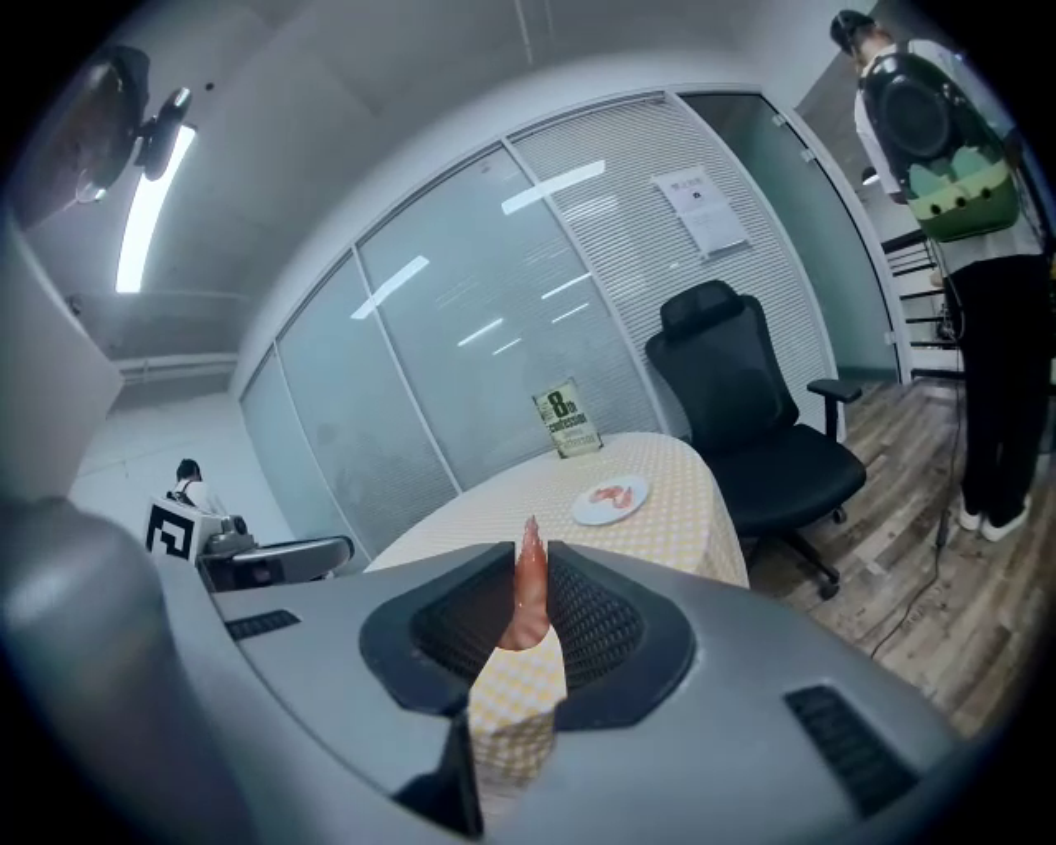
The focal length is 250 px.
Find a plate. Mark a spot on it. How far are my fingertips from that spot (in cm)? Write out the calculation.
Where the fingertips would meet: at (513, 538), depth: about 10.7 cm
Plate: at (596, 505), depth: about 45.5 cm
Ahead = object depth - fingertip depth = 45.5 - 10.7 = 34.8 cm
Right of the fingertips: about 13.5 cm
Down from the fingertips: about 10.9 cm
Straight-line distance = sqrt(ahead^2 + right^2 + down^2) = sqrt(34.8^2 + 13.5^2 + 10.9^2) = 38.9 cm
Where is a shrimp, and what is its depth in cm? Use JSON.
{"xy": [530, 623], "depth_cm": 9.5}
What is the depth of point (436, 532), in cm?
73.3
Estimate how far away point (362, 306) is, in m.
1.232
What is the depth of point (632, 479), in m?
0.472
